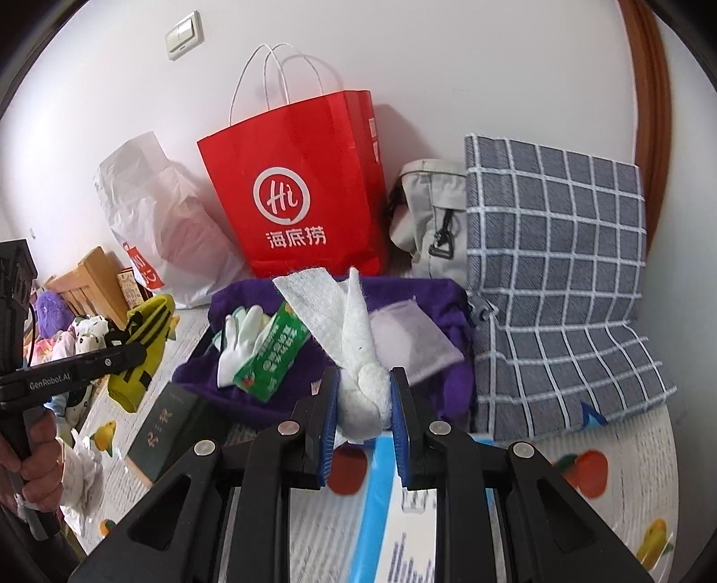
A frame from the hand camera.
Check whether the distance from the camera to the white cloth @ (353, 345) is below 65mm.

no

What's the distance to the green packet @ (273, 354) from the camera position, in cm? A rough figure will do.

30

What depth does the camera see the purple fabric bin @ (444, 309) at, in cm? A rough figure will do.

30

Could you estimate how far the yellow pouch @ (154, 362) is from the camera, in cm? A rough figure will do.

17

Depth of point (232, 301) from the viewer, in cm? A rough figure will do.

40

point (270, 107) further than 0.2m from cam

yes

